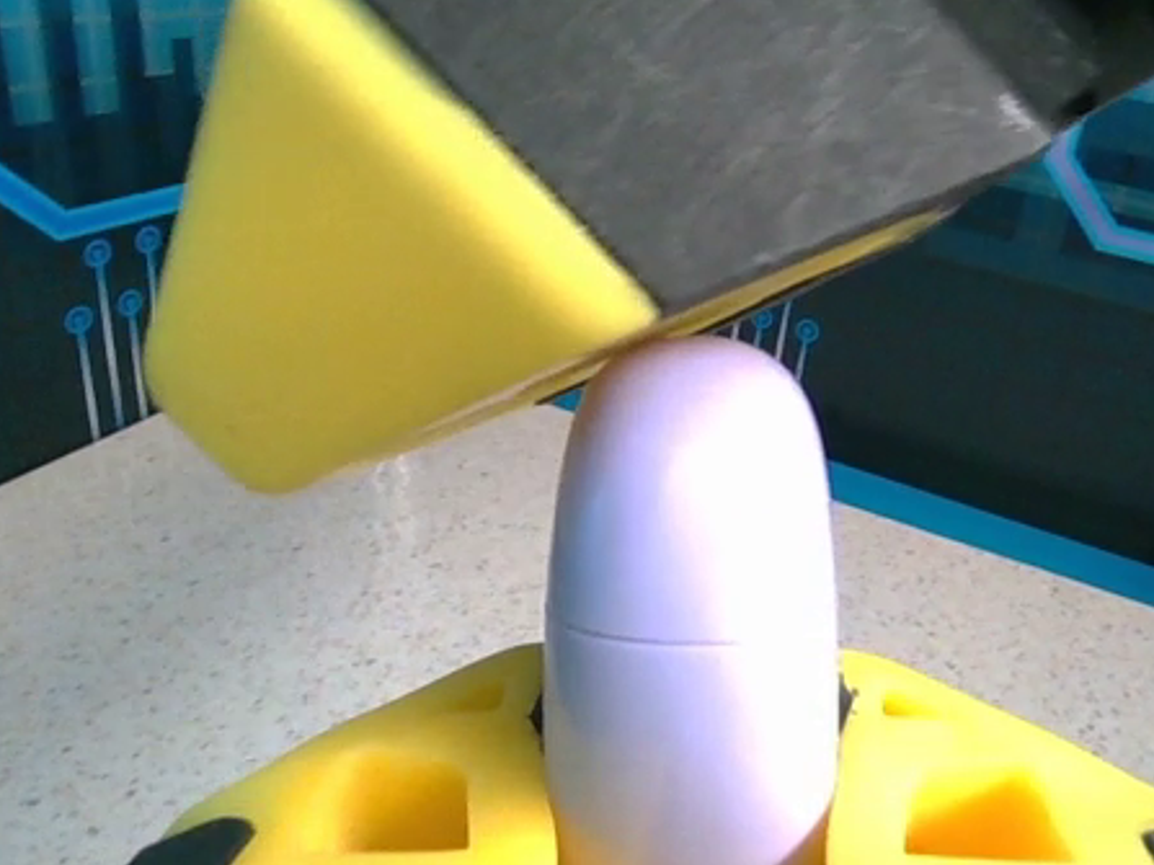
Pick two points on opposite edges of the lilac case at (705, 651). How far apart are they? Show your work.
Real span ≈ 1.9 cm
Opposite edges: (546, 651), (840, 651)
Span in pixels = 840 − 546 = 294 px
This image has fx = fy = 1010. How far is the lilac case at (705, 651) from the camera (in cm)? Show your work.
Distance = focal length × real span ÷ span in pixels = 1010 × 1.9 ÷ 294 = 6.5 cm
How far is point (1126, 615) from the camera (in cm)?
62.1
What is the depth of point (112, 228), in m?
0.628
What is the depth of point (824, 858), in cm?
6.5
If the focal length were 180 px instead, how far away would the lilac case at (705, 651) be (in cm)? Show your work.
Distance = focal length × real span ÷ span in pixels = 180 × 1.9 ÷ 294 = 1.2 cm
